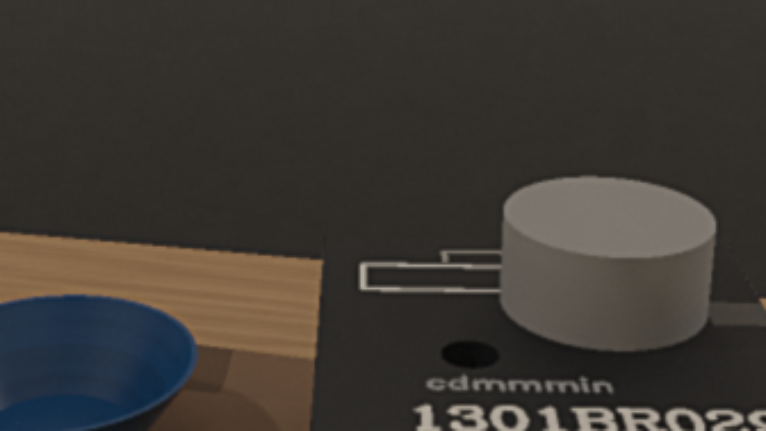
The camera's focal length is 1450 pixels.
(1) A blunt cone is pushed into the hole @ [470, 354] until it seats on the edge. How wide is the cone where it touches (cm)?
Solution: 1.4
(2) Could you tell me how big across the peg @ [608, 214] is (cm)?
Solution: 5.3
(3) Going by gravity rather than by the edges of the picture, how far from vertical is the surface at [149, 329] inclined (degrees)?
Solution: 33
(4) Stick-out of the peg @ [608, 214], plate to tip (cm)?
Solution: 2.4
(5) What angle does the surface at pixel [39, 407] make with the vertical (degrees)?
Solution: 88
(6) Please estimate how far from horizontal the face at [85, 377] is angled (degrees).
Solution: 53
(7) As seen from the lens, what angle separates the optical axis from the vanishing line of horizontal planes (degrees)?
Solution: 23
